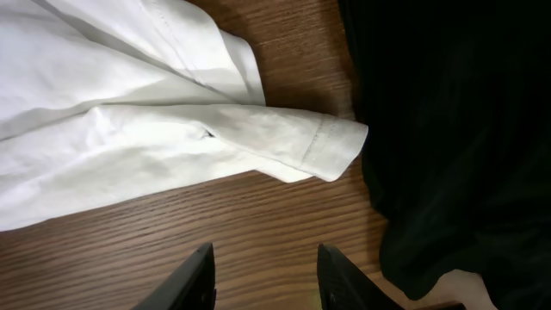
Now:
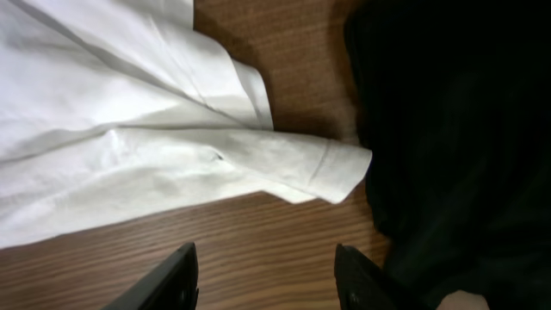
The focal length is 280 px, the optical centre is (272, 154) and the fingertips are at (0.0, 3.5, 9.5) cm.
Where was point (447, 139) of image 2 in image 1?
[446, 111]
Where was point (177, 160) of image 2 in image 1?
[165, 138]
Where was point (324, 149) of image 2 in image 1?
[318, 124]
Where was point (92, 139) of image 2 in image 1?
[75, 117]
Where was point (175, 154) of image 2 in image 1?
[162, 132]
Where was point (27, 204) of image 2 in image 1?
[11, 187]
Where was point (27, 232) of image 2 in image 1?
[13, 217]
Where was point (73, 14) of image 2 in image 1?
out of view
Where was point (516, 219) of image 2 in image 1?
[516, 194]
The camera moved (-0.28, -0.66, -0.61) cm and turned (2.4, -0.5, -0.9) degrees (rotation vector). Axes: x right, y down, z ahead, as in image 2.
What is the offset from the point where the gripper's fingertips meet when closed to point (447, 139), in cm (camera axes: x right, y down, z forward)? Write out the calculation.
Same point in image 1: (446, 111)
Lens distortion: small
Without the rotation = (446, 111) rotated by (-2.4, 0.5, 0.9) degrees = (449, 125)
Disparity in y = 125 - 139 = -14 px
Pixels from centre = 125 - 154 = -29 px
Depth = (focal length · move down - pixels from centre · move ahead) / disparity = (280 · (-0.66) - (-29) · (-0.61)) / (-14) = (-184.8 - 17.69) / (-14) = -202.49 / (-14) = 14.5 cm
Right of the camera = (x - centre x) · depth / focal length = (447 - 272) · 14.5 / 280 = 9.1 cm
Down from the camera = (y - centre y) · depth / focal length = (139 - 154) · 14.5 / 280 = -0.8 cm
From the fingertips = (right, down, depth) - fingertips = (9.1, -0.8, 14.5) - (0.0, 3.5, 9.5) = (9.1, -4.3, 5.0) cm
Is that point where the fingertips would close? no
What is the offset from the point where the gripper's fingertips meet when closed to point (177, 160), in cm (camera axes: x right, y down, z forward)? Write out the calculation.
Same point in image 1: (165, 138)
Lens distortion: small
Without the rotation = (165, 138) rotated by (-2.4, 0.5, 0.9) degrees = (168, 148)
Disparity in y = 148 - 160 = -12 px
Pixels from centre = 148 - 154 = -6 px
Depth = (focal length · move down - pixels from centre · move ahead) / disparity = (280 · (-0.66) - (-6) · (-0.61)) / (-12) = (-184.8 - 3.66) / (-12) = -188.46 / (-12) = 15.7 cm
Right of the camera = (x - centre x) · depth / focal length = (177 - 272) · 15.7 / 280 = -5.3 cm
Down from the camera = (y - centre y) · depth / focal length = (160 - 154) · 15.7 / 280 = 0.3 cm
From the fingertips = (right, down, depth) - fingertips = (-5.3, 0.3, 15.7) - (0.0, 3.5, 9.5) = (-5.3, -3.2, 6.2) cm
Is that point where the fingertips would close? no
